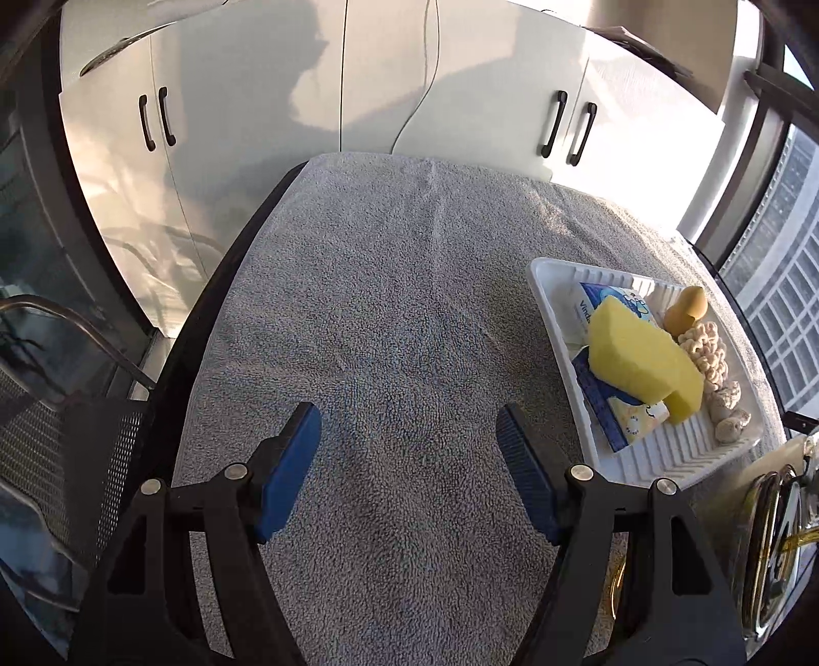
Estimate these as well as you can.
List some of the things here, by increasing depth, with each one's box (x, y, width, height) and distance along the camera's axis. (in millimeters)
yellow sponge: [588, 296, 116, 128]; 153 mm
blue and white packet: [572, 347, 98, 105]; 155 mm
blue and white packet: [569, 282, 89, 56]; 221 mm

